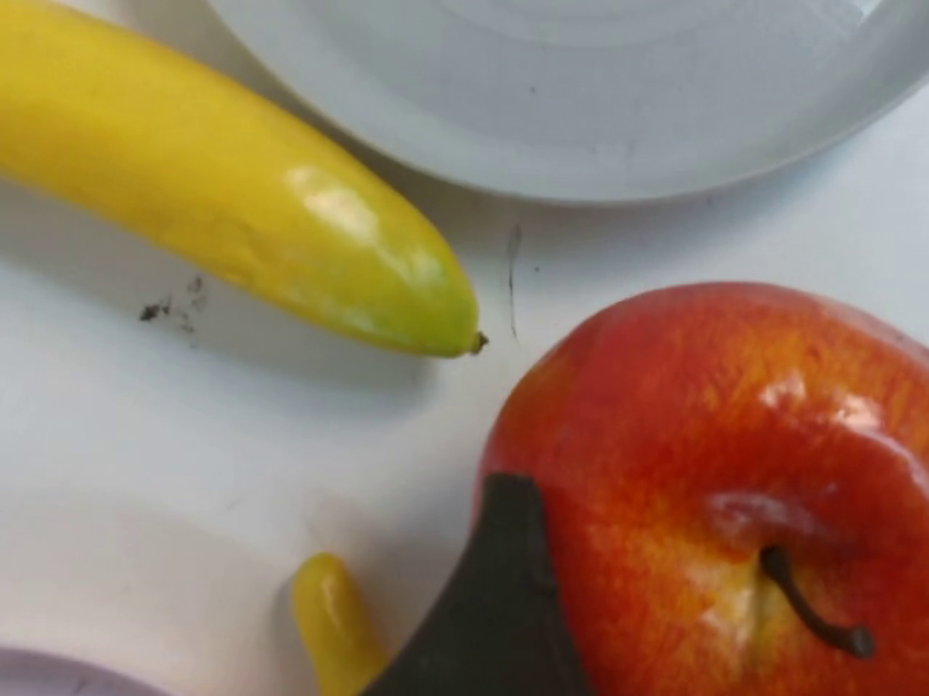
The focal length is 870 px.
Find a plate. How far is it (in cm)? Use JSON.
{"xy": [553, 100], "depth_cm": 18.8}
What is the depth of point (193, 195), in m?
0.161
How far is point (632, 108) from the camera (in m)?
0.187
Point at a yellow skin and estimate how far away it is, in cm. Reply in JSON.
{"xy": [121, 126], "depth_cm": 16.0}
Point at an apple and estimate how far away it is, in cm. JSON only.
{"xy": [720, 438], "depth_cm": 11.0}
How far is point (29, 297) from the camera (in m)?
0.201
